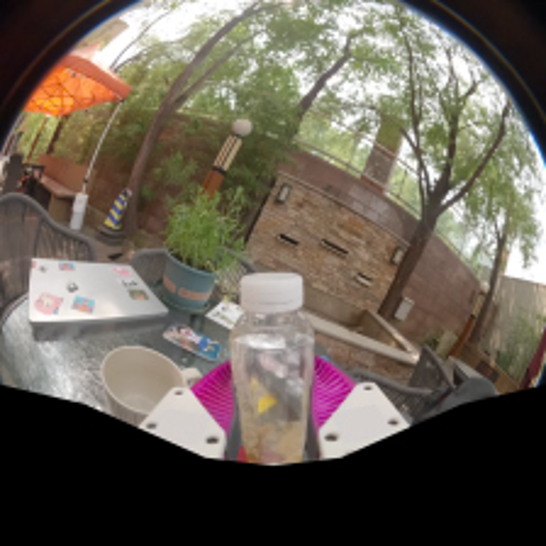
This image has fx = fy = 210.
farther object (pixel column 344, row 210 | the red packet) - Not in this picture
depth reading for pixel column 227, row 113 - 2.0 meters
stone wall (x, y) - column 330, row 232
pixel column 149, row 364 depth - 0.2 meters
